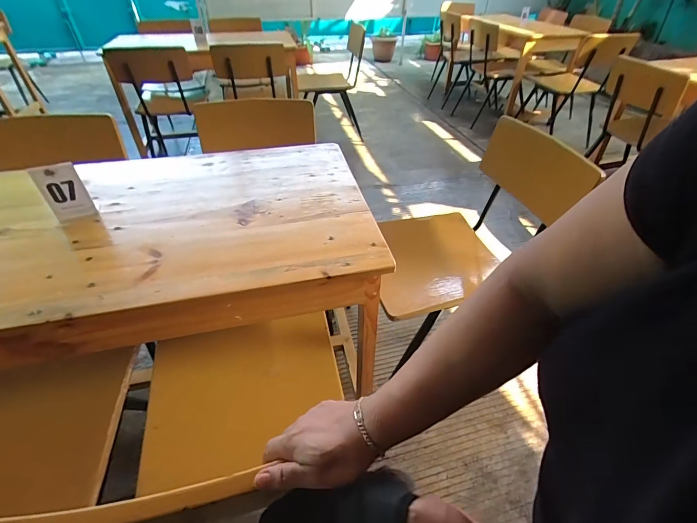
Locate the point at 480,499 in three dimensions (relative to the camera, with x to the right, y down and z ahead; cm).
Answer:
(37.1, 66.9, 99.8)

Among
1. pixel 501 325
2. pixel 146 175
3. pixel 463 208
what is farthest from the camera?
pixel 463 208

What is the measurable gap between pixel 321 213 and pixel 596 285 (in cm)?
59.6

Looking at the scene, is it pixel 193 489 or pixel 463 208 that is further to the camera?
pixel 463 208

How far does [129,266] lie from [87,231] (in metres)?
0.173

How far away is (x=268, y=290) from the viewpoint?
64.6cm

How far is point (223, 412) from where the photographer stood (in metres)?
0.782

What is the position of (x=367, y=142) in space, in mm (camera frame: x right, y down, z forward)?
(157, -957, 2785)

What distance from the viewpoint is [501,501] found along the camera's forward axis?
3.255ft

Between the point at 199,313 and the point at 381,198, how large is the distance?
161.6 centimetres

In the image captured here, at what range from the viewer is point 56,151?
1.066 m

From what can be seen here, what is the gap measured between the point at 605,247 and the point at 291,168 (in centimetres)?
81.1

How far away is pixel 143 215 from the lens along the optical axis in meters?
0.793

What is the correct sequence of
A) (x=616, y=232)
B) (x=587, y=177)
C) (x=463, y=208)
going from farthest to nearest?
(x=463, y=208) > (x=587, y=177) > (x=616, y=232)

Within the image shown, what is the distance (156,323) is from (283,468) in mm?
432

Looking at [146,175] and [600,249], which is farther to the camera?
[146,175]

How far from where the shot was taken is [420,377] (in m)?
0.343

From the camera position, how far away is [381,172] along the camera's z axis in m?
2.419

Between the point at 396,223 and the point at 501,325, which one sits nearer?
the point at 501,325

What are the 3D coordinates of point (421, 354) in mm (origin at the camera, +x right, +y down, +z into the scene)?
(73, 93, 353)

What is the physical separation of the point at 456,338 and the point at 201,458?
0.653 m

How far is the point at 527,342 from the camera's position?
312 mm

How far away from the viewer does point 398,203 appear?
82.77 inches
